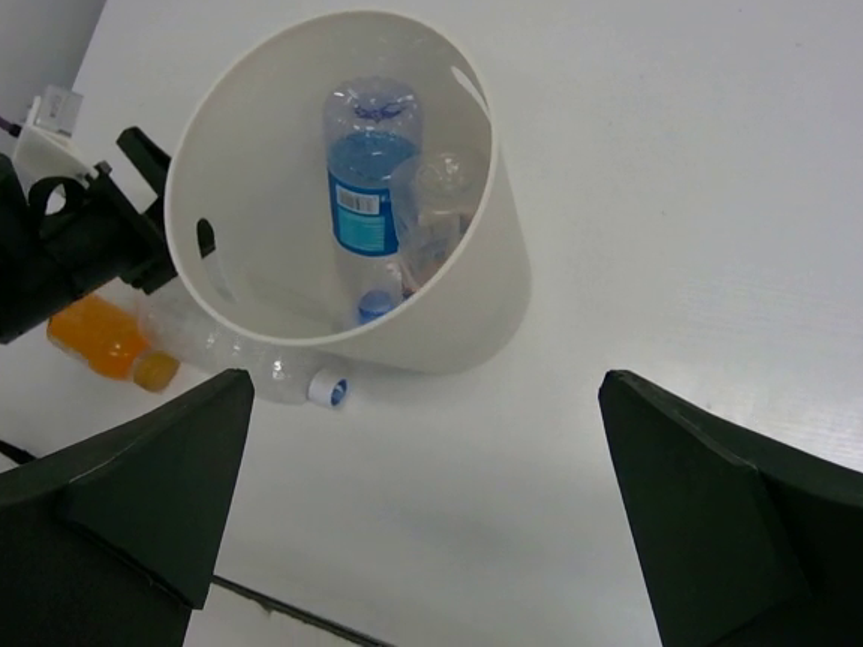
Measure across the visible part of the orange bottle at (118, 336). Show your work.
True size ≈ 5.7 cm
Opposite edges: (96, 371), (132, 316)
Size in the image = √((132 - 96)² + (371 - 316)²) = 66 px
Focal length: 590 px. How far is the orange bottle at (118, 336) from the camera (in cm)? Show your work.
Distance = focal length · true size / size in the image = 590 · 5.7 / 66 = 51.0 cm
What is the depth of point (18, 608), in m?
0.067
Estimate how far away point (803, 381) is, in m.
0.430
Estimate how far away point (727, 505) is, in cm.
8.6
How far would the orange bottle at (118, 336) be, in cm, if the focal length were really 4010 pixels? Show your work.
Distance = focal length · true size / size in the image = 4010 · 5.7 / 66 = 346.3 cm
